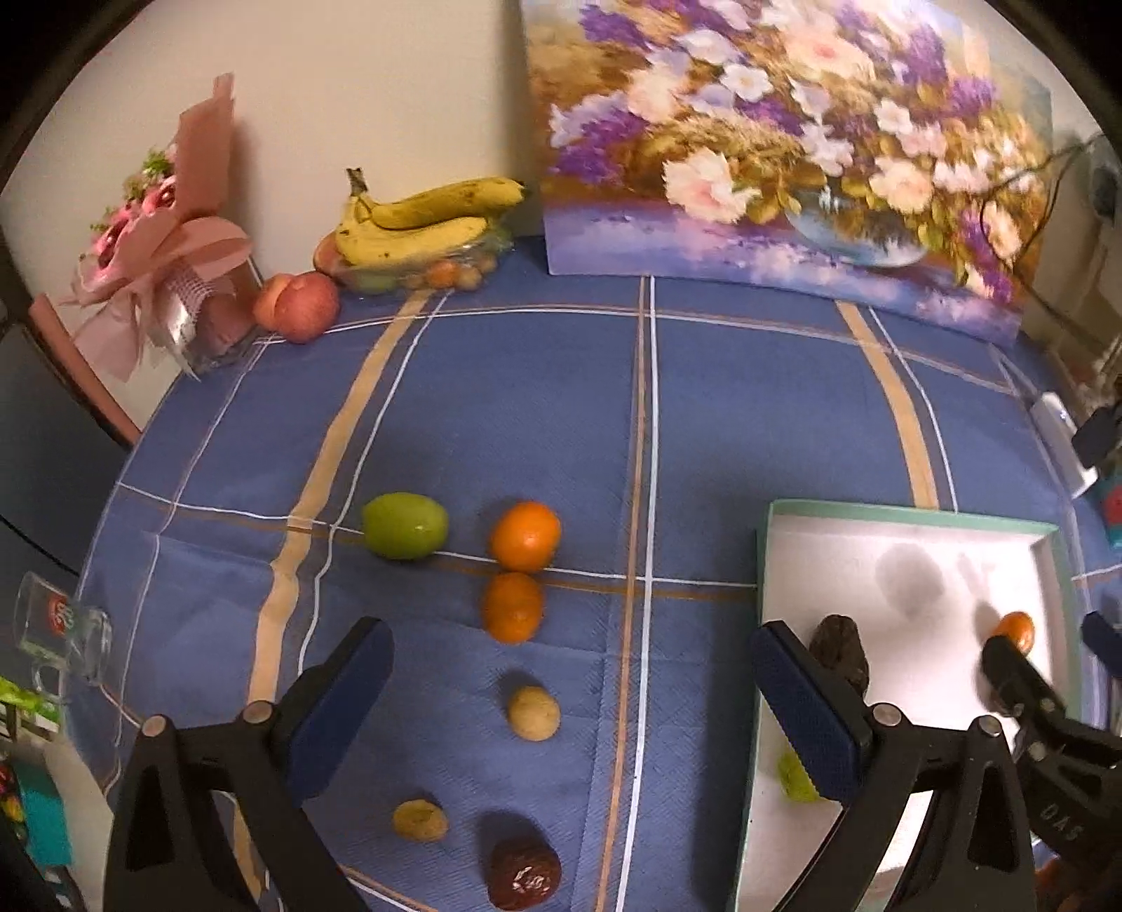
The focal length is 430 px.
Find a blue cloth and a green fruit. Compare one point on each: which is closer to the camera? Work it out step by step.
Blue cloth: pixel (660, 435), depth ≈ 26.9 cm
Green fruit: pixel (403, 527), depth ≈ 22.1 cm
Compare the depths: 22.1 < 26.9
Closer to the camera: green fruit
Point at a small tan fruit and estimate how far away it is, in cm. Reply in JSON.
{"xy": [418, 821], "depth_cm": 15.1}
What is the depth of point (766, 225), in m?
0.305
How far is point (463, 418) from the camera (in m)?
0.292
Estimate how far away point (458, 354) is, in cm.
32.8
